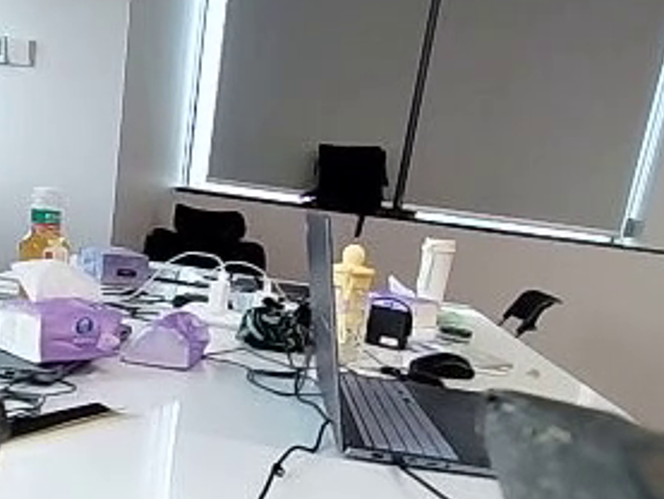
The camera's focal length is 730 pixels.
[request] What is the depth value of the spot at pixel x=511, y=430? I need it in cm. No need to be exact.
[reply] approx. 9cm
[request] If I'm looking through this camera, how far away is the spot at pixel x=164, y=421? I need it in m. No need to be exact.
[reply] approx. 0.71m
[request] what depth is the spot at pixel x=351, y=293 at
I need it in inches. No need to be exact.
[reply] approx. 44in
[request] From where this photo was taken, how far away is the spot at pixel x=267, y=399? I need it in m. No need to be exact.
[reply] approx. 0.85m
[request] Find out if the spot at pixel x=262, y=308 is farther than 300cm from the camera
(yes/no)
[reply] no
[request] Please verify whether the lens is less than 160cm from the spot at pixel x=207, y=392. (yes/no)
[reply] yes
